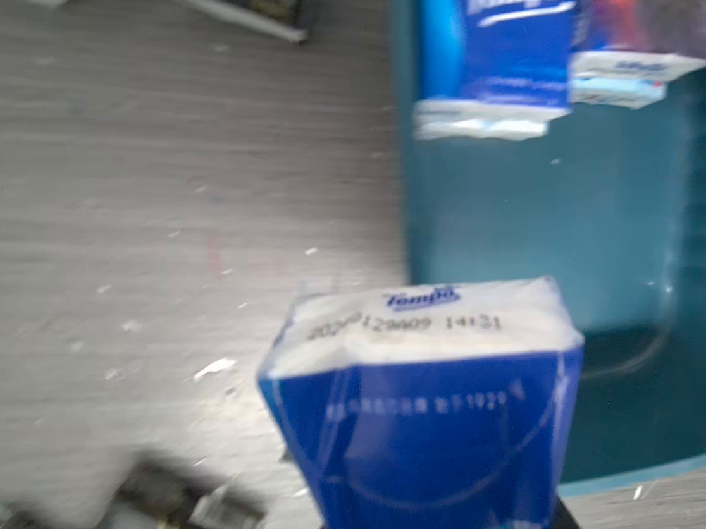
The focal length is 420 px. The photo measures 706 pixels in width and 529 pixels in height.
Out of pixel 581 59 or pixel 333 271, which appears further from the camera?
pixel 333 271

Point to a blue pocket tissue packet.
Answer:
(427,432)

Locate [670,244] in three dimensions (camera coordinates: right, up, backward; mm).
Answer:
(162, 10, -189)

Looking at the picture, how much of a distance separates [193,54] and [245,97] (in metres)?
0.023

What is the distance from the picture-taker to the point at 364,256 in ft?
0.656

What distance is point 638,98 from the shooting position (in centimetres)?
16.6

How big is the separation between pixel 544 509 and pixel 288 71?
178 mm

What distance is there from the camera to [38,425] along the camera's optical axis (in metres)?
0.210

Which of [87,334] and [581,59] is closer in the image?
[581,59]

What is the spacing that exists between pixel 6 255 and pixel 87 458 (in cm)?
8.7

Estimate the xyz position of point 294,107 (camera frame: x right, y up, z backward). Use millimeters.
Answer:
(-22, 62, -189)

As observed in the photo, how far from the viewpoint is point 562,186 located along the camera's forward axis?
0.629ft

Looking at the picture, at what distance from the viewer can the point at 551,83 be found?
0.424ft

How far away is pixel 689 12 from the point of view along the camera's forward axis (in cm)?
12.4

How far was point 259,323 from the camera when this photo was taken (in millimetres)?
204

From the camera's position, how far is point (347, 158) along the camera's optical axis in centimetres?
19.3

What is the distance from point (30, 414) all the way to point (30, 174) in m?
0.094
